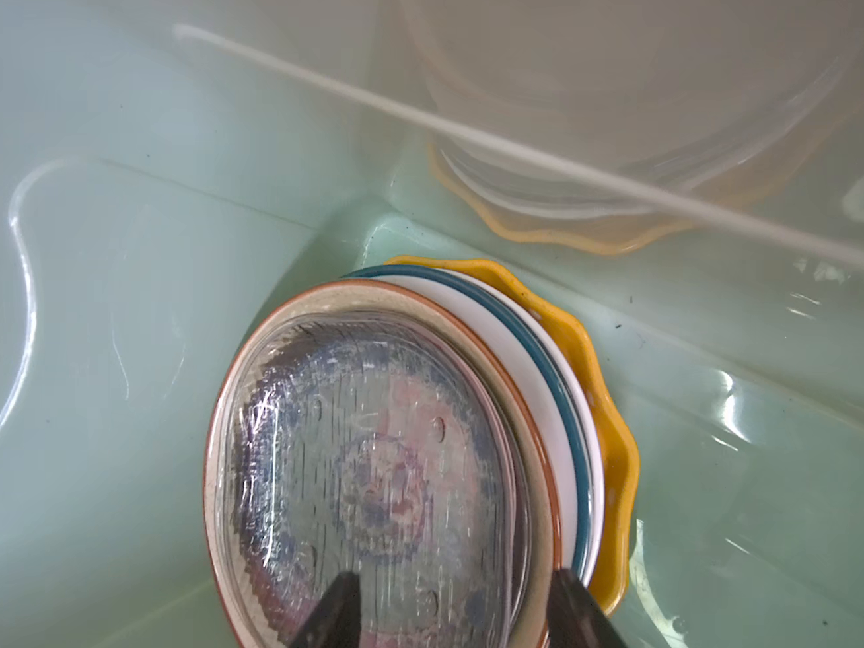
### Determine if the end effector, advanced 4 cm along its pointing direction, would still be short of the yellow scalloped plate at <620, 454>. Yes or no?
Yes

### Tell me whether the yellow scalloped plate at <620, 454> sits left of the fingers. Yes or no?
No

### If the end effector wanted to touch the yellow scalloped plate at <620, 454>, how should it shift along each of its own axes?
6.8 cm to the right, then 2.9 cm down, then 7.6 cm forward

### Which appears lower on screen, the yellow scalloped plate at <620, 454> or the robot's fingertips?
The robot's fingertips

